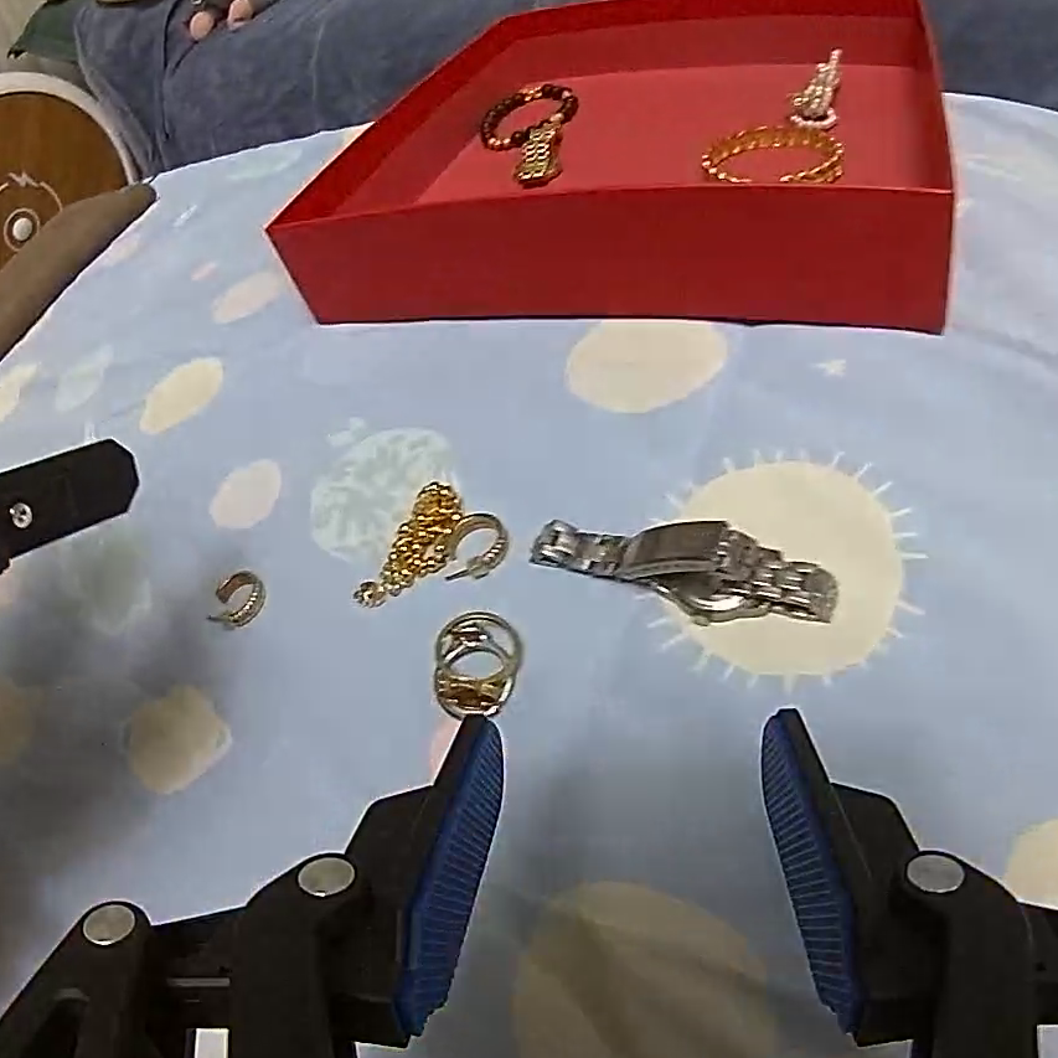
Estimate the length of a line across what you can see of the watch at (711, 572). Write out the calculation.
Actual size ≈ 6.4 cm
Opposite edges: (568, 572), (830, 572)
Size in the image = 830 - 568 = 262 px
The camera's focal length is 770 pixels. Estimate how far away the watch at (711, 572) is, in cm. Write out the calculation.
Distance from the camera = focal length · actual size / size in the image = 770 · 6.4 / 262 = 18.8 cm
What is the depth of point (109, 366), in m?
0.316
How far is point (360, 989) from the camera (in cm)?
5.8
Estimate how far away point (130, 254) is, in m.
0.400
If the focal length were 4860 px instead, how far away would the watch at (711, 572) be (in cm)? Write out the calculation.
Distance from the camera = focal length · actual size / size in the image = 4860 · 6.4 / 262 = 118.7 cm
